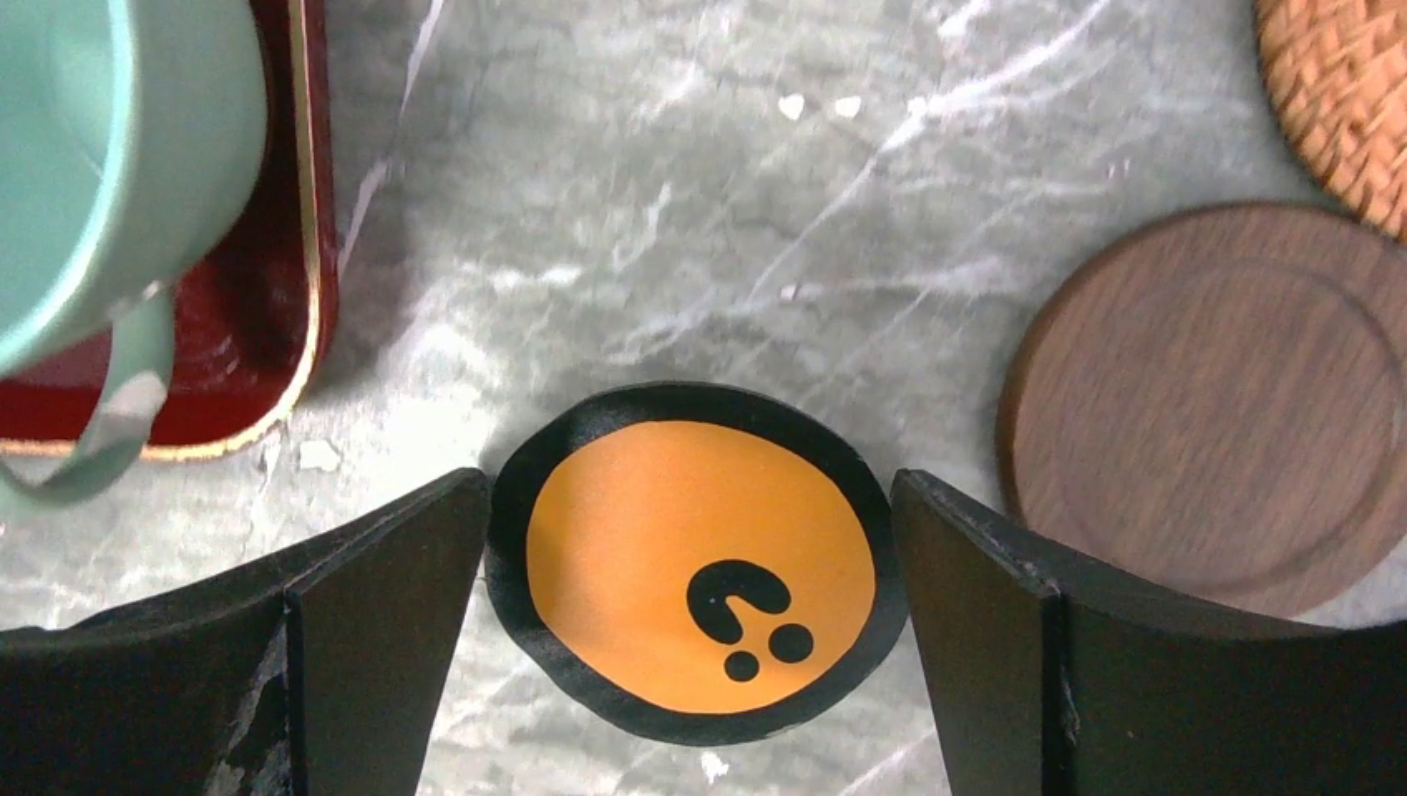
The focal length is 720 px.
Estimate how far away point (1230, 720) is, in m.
0.05
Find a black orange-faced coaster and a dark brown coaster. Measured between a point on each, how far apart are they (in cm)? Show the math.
Black orange-faced coaster: at (696, 587), depth ≈ 15.4 cm
Dark brown coaster: at (1198, 423), depth ≈ 14.5 cm
Difference in the image plane ≈ 10.8 cm
Depth difference = 15.4 − 14.5 = 0.9 cm
Distance = √(difference in the image plane² + depth difference²) = √(10.8² + 0.9²) = 10.8 cm
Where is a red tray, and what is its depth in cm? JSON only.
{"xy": [256, 297], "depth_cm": 14.3}
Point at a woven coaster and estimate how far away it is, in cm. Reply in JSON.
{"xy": [1331, 40], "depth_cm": 13.1}
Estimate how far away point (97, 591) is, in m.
0.16
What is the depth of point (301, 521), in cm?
15.6
